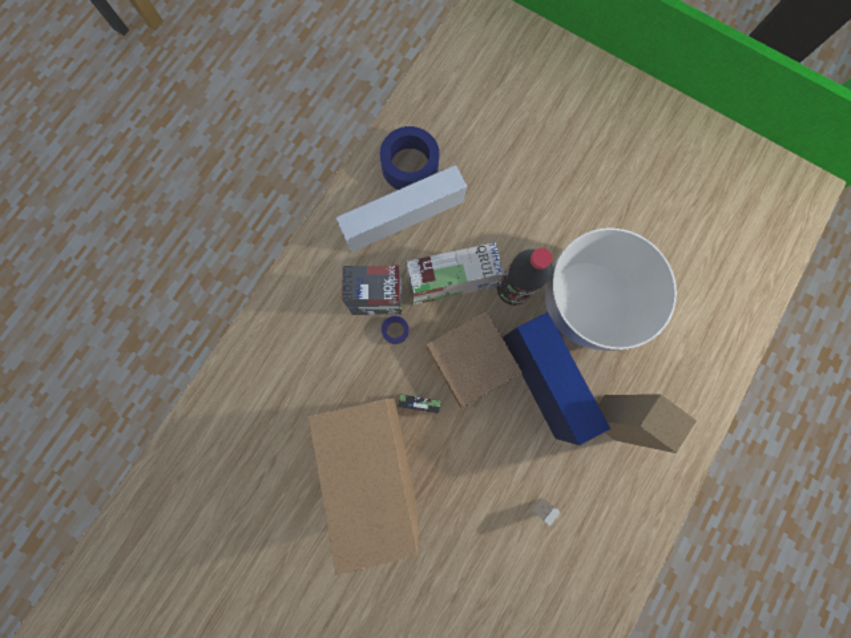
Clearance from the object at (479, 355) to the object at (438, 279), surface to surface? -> 0.05 meters
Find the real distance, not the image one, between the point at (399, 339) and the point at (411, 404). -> 0.12 meters
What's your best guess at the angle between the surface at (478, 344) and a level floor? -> 0°
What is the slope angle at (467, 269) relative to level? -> 0°
